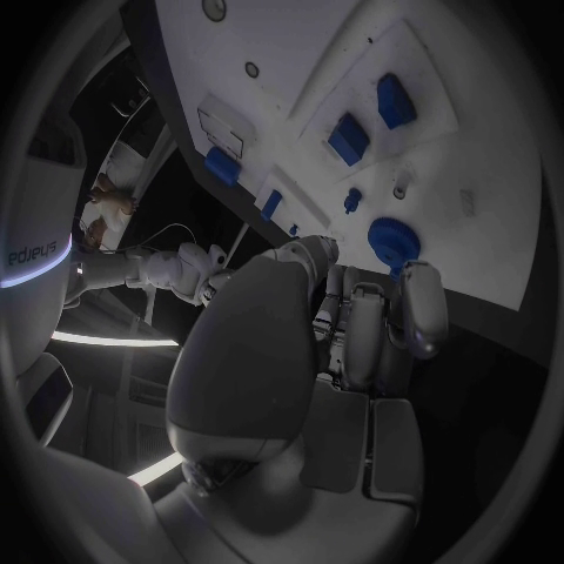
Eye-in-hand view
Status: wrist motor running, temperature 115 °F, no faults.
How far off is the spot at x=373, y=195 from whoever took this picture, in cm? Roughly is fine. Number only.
13
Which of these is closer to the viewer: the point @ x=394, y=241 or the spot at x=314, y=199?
point @ x=394, y=241
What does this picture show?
A fisheye view past a robot hand toward a white table with several blue parts on it, with another robot arm off to the left.
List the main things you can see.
Robot hand, another robot arm, white table, blue blocks, round blue part, small blue pieces, light strips
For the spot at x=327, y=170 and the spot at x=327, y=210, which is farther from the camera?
spot at x=327, y=210
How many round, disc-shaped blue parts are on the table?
One
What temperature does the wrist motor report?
The wrist motor reports 115 °F.
